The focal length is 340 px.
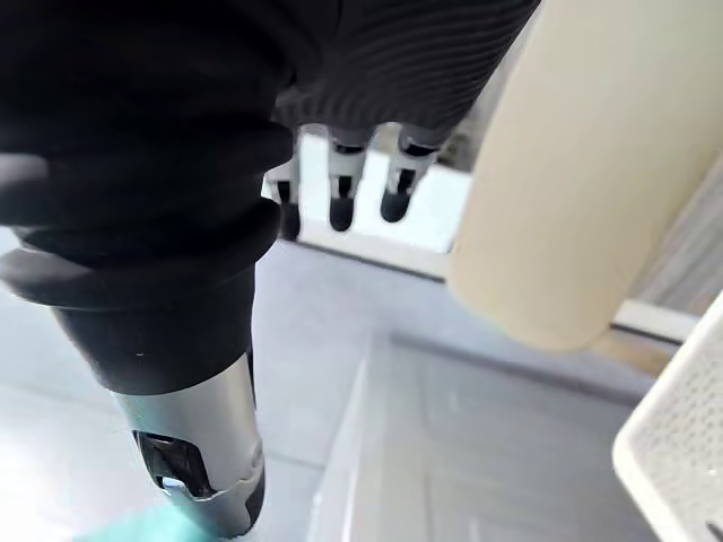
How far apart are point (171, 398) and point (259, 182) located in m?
0.045

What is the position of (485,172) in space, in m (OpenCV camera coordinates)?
(0.154, -0.130, 0.395)

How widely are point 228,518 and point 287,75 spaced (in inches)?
4.04

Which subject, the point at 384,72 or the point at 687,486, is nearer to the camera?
the point at 384,72

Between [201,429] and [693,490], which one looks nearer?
[201,429]

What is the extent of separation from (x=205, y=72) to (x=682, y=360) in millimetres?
418

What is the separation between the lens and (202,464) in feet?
0.254

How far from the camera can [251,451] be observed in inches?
3.40

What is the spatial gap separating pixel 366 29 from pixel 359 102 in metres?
0.023

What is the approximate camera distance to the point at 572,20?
11.76 inches

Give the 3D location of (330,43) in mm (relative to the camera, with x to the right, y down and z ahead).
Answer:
(-4, -48, 68)

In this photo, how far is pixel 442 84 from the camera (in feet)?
0.280

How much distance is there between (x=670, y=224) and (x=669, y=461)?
22.6 centimetres

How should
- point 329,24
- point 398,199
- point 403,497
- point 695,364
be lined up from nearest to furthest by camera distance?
point 329,24
point 398,199
point 695,364
point 403,497

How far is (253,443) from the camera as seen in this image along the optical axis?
8.8cm

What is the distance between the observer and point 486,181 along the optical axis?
39.6 centimetres

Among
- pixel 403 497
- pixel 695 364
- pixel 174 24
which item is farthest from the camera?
pixel 403 497

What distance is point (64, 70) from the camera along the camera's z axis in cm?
3.8

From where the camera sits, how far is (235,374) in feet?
0.249

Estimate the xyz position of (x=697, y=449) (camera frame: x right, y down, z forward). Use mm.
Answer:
(320, 153, 308)

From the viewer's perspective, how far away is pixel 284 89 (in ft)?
0.217

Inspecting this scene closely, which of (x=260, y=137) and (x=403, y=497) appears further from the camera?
(x=403, y=497)

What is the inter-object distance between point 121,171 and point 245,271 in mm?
27
